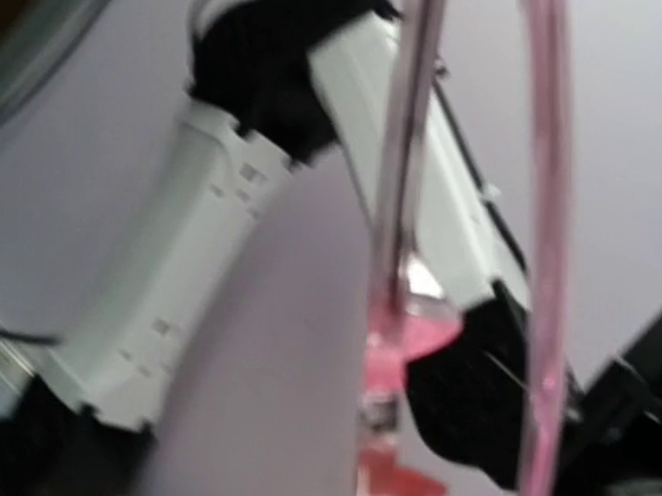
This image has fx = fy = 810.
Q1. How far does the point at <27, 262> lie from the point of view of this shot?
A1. 73.1 cm

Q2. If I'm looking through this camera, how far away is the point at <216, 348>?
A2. 71.0 cm

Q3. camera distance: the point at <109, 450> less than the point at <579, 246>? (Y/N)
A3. Y

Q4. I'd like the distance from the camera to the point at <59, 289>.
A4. 73.1 cm

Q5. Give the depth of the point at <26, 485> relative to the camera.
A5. 44.7 cm

